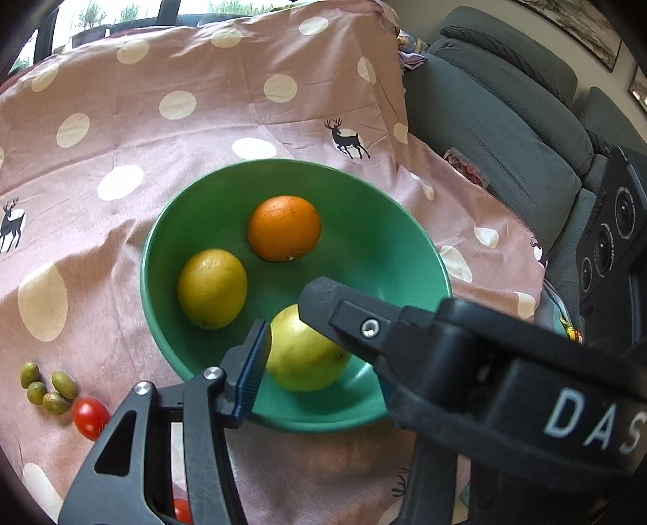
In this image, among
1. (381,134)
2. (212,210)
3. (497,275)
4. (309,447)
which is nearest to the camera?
(309,447)

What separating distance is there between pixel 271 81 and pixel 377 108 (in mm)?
223

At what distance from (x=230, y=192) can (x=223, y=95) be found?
1.040 feet

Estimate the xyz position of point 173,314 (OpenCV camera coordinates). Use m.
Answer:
(-0.094, 0.031, 0.131)

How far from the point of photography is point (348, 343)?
71 millimetres

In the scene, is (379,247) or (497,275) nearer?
(379,247)

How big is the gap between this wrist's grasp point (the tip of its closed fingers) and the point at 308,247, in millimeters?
92

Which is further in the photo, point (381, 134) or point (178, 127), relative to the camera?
point (381, 134)

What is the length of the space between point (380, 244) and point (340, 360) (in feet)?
0.43

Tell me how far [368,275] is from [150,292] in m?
0.18

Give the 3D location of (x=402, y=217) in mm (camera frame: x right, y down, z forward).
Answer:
(68, -40, 203)

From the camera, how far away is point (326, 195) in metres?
0.22

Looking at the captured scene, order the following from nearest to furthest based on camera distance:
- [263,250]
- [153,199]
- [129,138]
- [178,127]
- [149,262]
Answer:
[149,262]
[263,250]
[153,199]
[129,138]
[178,127]

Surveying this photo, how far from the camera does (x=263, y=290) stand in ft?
0.66

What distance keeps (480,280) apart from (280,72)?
53.2cm

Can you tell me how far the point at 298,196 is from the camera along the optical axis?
21.6cm

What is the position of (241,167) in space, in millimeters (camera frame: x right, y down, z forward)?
(-67, -78, 182)

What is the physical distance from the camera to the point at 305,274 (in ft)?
0.73

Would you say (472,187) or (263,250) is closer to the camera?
(263,250)

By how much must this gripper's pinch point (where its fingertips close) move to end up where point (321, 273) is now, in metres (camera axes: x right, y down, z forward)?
(-0.002, -0.027, 0.098)

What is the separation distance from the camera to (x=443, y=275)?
0.17m

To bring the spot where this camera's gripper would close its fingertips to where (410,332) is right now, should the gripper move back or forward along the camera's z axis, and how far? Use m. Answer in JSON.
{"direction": "back", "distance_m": 0.077}

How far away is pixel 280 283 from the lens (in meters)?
0.21

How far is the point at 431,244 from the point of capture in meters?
0.18

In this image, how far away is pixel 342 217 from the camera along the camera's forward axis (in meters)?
0.23

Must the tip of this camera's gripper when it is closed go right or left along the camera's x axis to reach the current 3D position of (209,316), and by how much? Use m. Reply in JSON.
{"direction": "left", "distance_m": 0.074}

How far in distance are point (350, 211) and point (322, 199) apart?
0.03m
